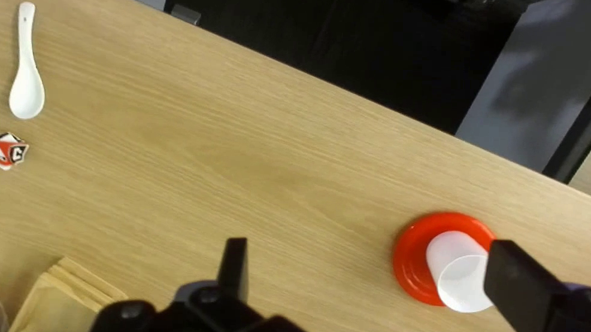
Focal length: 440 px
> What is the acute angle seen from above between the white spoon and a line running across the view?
74 deg
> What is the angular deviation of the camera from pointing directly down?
14 deg
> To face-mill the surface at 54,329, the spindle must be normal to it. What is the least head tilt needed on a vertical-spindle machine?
2 deg
